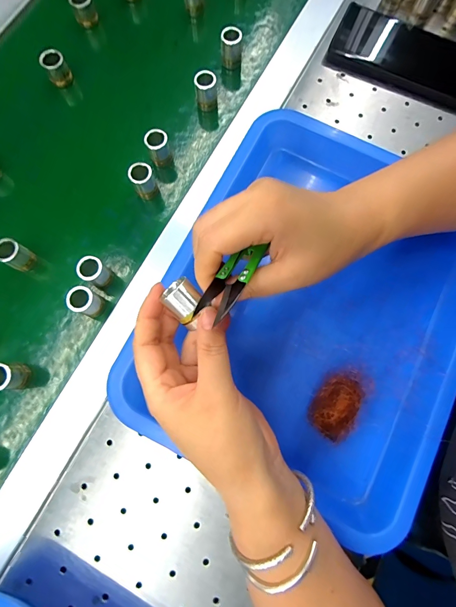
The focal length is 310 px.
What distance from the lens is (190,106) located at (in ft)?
1.167

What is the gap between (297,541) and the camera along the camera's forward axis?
18.8 centimetres

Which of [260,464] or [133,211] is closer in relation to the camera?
[260,464]

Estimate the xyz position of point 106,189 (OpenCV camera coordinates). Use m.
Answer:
(-0.133, -0.125, 0.343)

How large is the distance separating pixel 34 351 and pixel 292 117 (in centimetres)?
33.4

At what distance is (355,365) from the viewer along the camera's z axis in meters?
0.286

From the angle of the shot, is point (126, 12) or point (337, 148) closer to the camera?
point (337, 148)

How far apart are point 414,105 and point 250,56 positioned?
0.196 m

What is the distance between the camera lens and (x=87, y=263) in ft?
0.936

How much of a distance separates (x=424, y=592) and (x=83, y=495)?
0.341 meters

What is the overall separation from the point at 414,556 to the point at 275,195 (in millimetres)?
503

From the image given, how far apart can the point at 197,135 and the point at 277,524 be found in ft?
1.180

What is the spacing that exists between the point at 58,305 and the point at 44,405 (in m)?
0.093

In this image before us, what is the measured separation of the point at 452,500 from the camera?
0.743ft

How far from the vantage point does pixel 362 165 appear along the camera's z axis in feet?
1.013

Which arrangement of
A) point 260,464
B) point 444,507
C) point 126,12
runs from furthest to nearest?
point 126,12 > point 444,507 > point 260,464

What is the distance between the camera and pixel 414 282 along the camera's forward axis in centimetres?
30.3

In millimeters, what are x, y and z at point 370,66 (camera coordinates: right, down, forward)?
(157, -262, 347)

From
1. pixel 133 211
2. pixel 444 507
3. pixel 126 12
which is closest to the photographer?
pixel 444 507

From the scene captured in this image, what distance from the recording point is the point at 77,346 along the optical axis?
297 millimetres

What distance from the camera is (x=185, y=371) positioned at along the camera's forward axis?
0.732 ft

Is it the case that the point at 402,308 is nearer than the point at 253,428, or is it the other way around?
the point at 253,428

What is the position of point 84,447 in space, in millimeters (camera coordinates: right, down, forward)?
(-123, 124, 270)
